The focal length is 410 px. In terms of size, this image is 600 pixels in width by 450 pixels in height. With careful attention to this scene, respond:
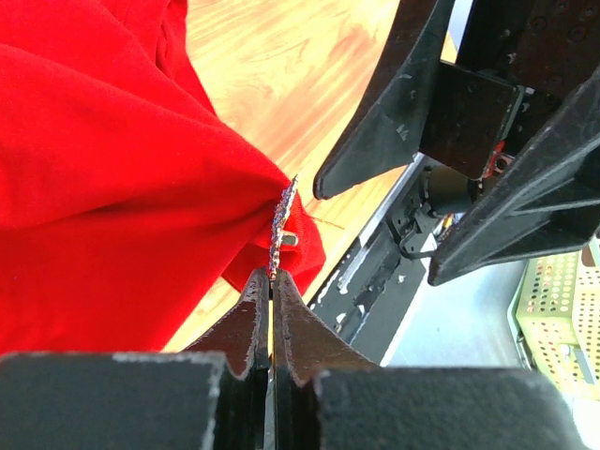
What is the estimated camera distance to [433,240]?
1.752ft

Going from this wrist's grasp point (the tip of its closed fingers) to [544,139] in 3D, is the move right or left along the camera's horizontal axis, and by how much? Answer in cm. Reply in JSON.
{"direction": "right", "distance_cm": 9.4}

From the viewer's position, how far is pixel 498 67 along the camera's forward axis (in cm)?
19.2

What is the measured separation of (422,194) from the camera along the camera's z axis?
0.51 meters

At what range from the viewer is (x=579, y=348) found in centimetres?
65.4

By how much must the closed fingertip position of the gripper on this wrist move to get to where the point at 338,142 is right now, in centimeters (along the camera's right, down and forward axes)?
(2.8, -5.7, 3.8)

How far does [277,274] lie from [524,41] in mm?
140

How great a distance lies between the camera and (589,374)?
2.189 ft

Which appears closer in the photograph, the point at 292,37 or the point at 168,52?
the point at 168,52

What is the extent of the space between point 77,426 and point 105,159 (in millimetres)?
194

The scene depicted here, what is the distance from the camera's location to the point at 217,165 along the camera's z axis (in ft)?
0.71

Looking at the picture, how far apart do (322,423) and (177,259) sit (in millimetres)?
192

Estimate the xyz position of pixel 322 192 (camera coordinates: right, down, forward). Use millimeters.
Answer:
(10, -15, 189)

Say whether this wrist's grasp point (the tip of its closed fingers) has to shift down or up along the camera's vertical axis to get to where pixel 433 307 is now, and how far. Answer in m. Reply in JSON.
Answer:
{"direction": "down", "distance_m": 0.087}

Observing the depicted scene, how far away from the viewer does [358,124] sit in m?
0.18

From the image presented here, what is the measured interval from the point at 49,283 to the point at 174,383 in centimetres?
20.2

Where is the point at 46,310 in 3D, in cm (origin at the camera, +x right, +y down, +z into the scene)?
(-12.9, 4.4, 19.6)

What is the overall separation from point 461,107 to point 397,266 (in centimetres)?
28.9

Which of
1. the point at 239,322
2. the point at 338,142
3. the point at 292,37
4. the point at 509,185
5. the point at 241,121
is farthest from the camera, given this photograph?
the point at 292,37

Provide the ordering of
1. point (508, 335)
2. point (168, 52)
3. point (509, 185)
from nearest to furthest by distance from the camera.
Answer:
1. point (509, 185)
2. point (168, 52)
3. point (508, 335)

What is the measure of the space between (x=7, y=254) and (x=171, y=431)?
206 millimetres

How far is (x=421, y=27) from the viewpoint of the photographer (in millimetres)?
178

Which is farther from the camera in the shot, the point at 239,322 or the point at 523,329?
the point at 523,329

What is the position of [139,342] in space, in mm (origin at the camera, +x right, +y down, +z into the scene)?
(-85, 62, 207)

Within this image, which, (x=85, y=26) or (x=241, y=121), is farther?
(x=241, y=121)

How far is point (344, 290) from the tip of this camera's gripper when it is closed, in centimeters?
26.8

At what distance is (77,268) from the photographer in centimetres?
20.0
